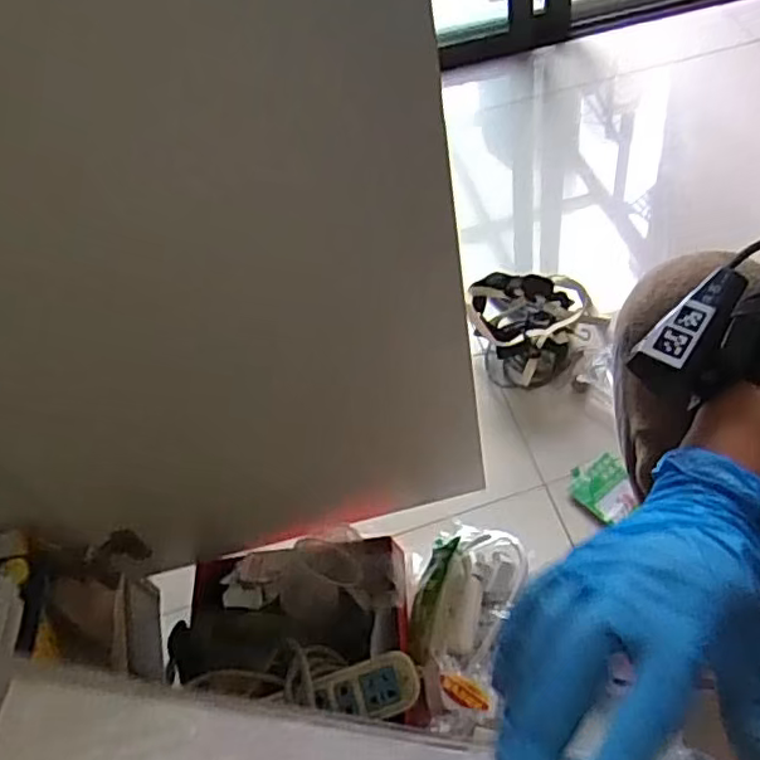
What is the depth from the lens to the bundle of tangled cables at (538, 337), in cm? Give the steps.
Edges: (467, 308), (593, 308)
Real size across the view: about 17.7 cm
Size in pixels = 593 - 467 = 126 px
Focal length: about 730 px
Distance = focal length * real size / size in pixels = 730 * 17.7 / 126 = 102.5 cm
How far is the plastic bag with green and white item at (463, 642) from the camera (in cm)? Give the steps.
Edges: (485, 528), (434, 731)
Real size across the view: about 22.4 cm
Size in pixels = sqrt((485 - 434)^2 + (731 - 528)^2) = 209 px
Distance = focal length * real size / size in pixels = 730 * 22.4 / 209 = 78.2 cm
